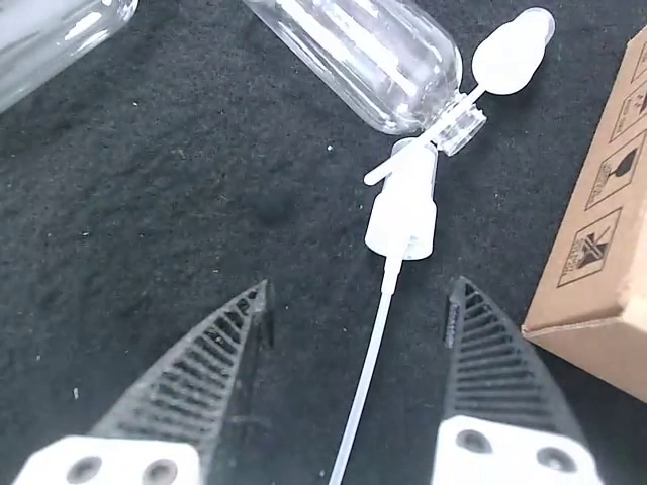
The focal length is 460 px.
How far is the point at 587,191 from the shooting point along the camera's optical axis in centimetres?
16.8

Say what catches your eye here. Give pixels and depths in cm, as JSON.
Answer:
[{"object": "bare bottle", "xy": [364, 56], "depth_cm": 16.8}]

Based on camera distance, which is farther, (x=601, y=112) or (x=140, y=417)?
(x=601, y=112)

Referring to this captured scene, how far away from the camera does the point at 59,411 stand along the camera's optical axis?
0.148 metres

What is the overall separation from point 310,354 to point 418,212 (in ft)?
0.200

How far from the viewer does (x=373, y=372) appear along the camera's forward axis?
156 mm

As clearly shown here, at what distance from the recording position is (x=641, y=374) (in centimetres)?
13.8

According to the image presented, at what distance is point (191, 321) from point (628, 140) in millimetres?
162

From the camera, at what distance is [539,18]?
0.188 meters

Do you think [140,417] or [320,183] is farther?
[320,183]

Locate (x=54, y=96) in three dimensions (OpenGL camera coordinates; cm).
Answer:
(-10.6, 5.7, -18.5)

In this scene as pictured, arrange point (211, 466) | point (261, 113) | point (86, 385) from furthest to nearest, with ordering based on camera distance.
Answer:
point (261, 113) → point (86, 385) → point (211, 466)

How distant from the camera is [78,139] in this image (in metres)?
0.180

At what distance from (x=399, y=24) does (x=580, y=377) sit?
138 mm

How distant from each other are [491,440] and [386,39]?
137 mm

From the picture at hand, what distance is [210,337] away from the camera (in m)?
0.105

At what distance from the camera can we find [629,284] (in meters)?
0.115

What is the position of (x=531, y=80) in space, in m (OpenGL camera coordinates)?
(0.091, 0.067, -0.197)
